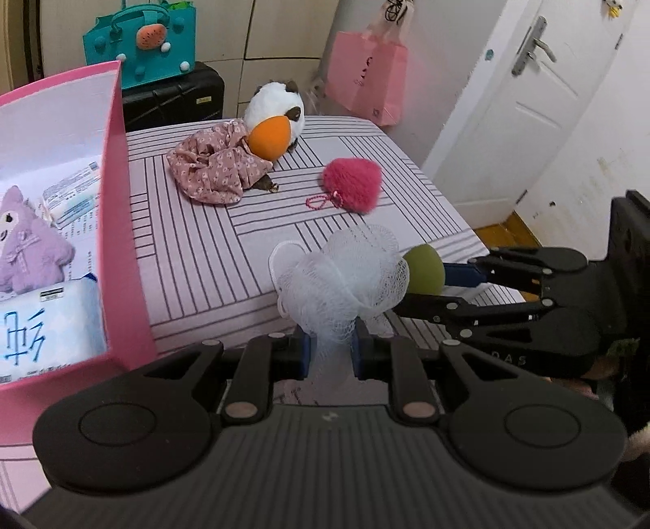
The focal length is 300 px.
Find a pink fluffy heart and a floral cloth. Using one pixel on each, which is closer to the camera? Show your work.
Pink fluffy heart: at (354, 183), depth: about 29.0 cm
Floral cloth: at (219, 167), depth: about 24.5 cm
Depths: 24.5 < 29.0
Answer: floral cloth
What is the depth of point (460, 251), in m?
0.323
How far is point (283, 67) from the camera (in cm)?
103.1
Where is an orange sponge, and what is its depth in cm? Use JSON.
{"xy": [270, 138], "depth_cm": 27.4}
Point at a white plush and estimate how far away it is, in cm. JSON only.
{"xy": [280, 106], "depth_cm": 29.7}
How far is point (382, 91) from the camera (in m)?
0.801
